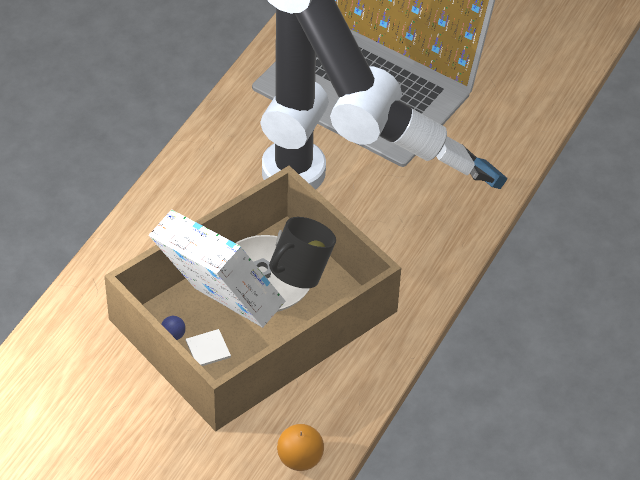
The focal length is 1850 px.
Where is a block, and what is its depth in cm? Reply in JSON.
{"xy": [491, 172], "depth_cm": 317.2}
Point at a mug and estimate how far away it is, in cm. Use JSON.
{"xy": [301, 255], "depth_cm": 310.8}
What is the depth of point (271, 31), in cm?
365.6
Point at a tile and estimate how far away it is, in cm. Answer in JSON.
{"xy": [208, 347], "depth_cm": 314.0}
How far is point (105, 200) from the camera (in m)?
4.308
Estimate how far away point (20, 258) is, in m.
4.189
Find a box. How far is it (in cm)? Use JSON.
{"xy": [217, 268], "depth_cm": 296.1}
